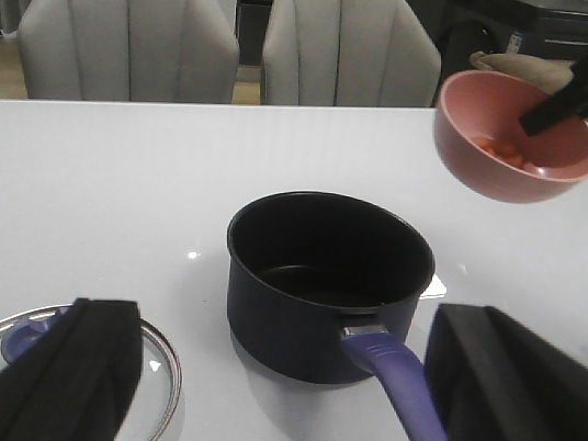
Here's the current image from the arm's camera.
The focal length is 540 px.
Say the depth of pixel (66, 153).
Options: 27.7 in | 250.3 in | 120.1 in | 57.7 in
27.7 in
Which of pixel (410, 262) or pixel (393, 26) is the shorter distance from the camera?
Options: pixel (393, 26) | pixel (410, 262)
pixel (410, 262)
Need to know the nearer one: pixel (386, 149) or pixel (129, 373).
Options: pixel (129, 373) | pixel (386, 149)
pixel (129, 373)
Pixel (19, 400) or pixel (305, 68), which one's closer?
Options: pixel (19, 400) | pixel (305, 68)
pixel (19, 400)
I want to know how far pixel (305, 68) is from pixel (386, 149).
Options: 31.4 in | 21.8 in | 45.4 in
21.8 in
